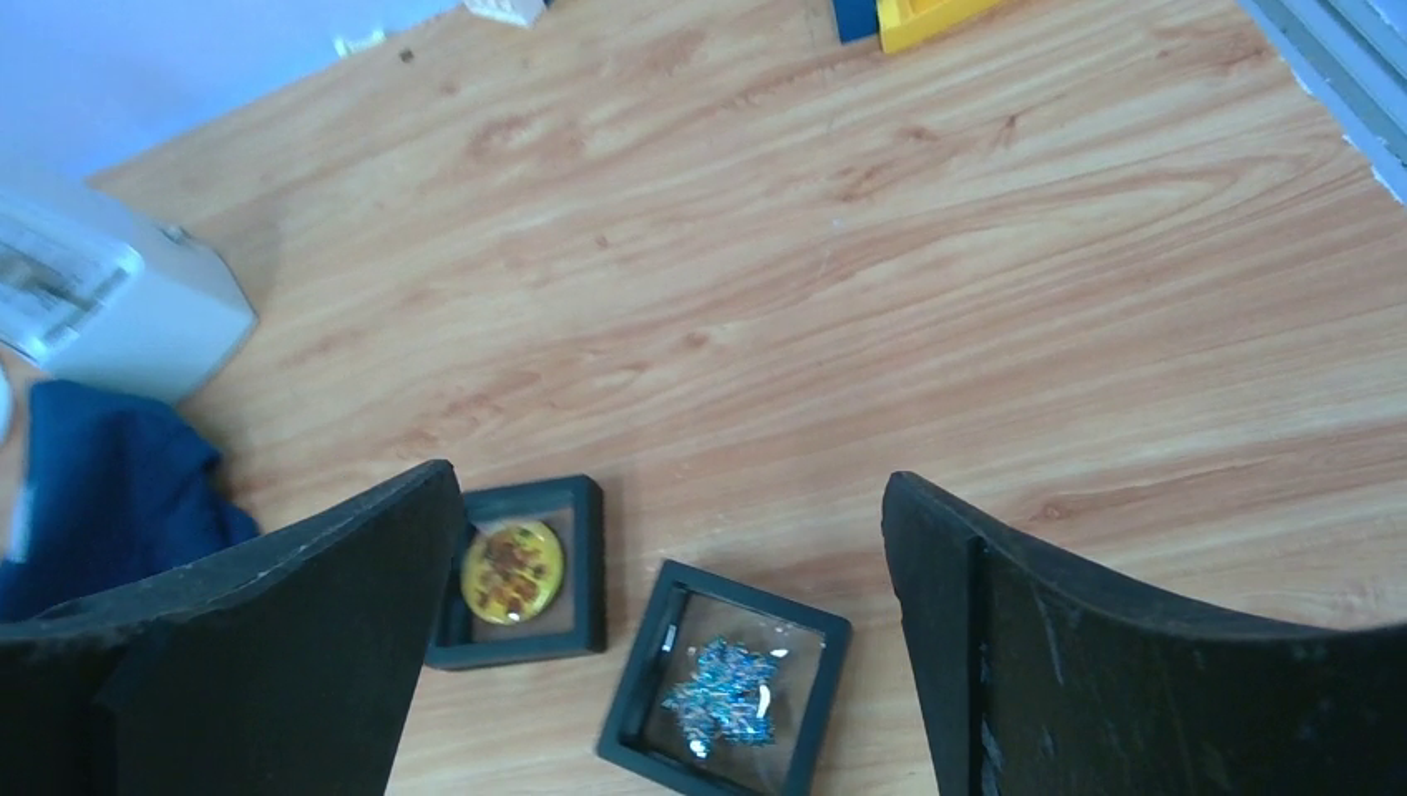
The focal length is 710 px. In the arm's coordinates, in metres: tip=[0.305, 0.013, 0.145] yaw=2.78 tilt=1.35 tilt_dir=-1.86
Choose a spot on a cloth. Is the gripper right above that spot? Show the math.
Cloth: at (125, 514)
Spot straight below the gripper: (799, 595)
Offset right in the image ≈ -0.309 m
Offset up in the image ≈ 0.046 m
Image right, in the arm's axes = (cos(yaw), sin(yaw)) = (cos(2.78), sin(2.78)) = (-0.935, 0.354)
Image up, in the arm's axes = (-sin(yaw), cos(yaw)) = (-0.354, -0.935)
Move = offset right · image right + offset up · image up = -0.309 · (-0.935, 0.354) + 0.046 · (-0.354, -0.935) = (0.273, -0.152) m
Target = tip + move = (0.305, 0.013) + (0.273, -0.152) = (0.578, -0.139) m
Distance to move = √(0.273² + (-0.152)²) = 0.312 m
Lined up (within 0.02 m)? 0.312 ≥ 0.02, so no
